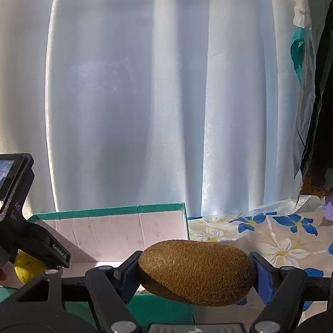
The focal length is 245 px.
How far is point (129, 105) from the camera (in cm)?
46.3
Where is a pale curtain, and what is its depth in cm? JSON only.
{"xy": [134, 93], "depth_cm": 45.5}
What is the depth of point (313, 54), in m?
0.267
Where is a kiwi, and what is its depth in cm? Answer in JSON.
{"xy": [196, 272], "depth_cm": 10.8}
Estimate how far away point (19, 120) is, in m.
0.405
